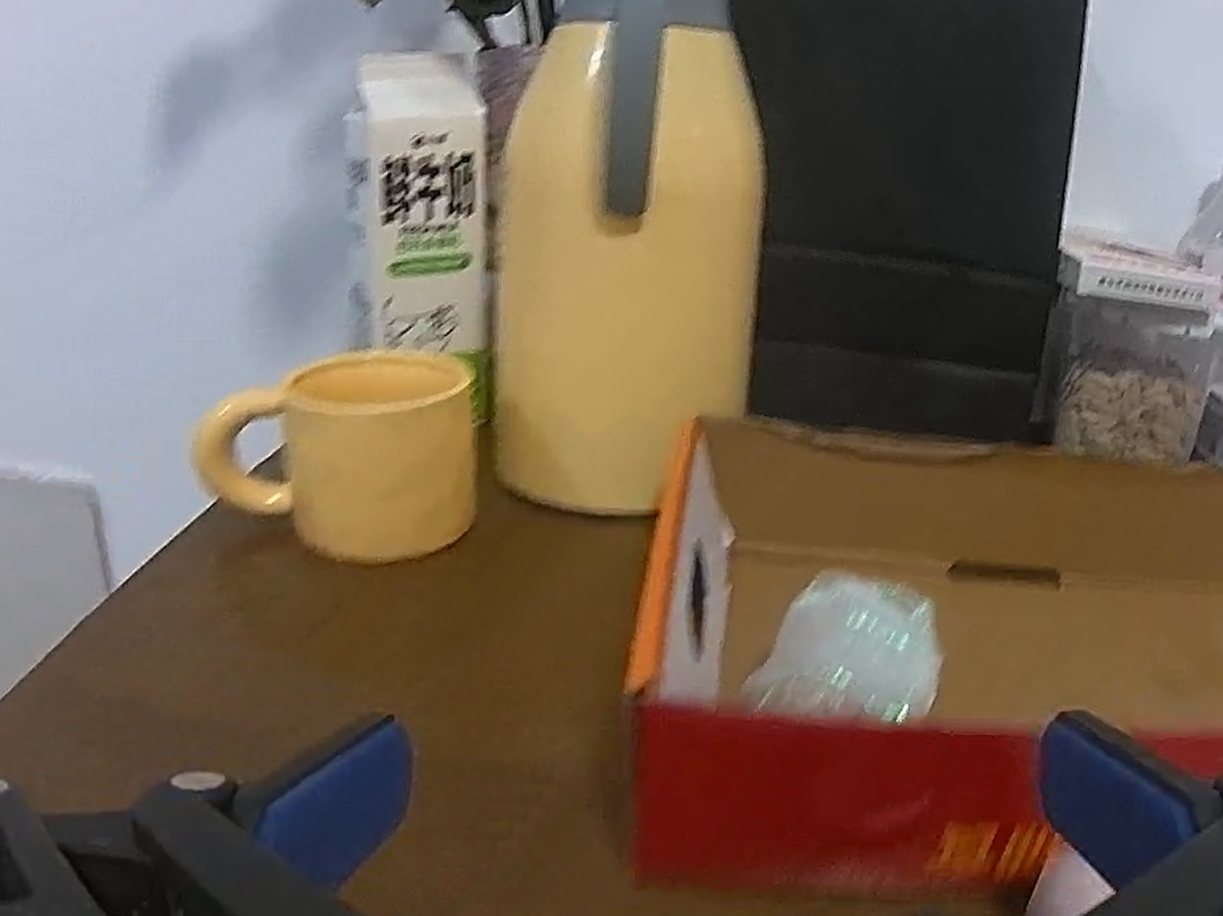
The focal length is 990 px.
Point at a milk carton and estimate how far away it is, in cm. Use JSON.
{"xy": [423, 217], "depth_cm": 54.6}
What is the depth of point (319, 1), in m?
0.657
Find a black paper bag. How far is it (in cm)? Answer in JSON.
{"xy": [919, 177], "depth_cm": 58.0}
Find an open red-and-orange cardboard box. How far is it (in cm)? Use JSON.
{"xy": [827, 805], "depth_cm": 25.8}
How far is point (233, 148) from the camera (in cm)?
70.2
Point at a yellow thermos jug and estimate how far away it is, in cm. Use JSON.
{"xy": [628, 257], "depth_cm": 45.9}
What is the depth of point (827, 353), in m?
0.620
